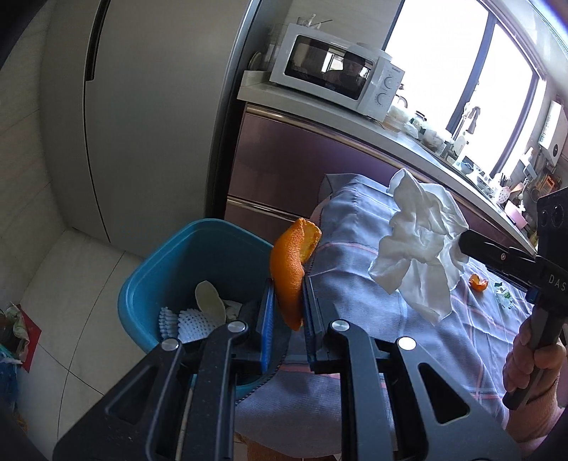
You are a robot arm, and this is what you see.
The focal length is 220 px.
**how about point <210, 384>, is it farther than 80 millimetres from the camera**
No.

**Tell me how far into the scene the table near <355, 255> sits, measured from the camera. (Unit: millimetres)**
251 millimetres.

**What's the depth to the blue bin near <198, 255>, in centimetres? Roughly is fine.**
32 centimetres.

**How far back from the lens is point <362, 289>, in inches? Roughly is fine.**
8 inches.

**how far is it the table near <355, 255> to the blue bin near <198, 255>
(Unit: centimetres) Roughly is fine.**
23 centimetres.

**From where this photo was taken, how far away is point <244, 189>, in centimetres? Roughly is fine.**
71 centimetres.

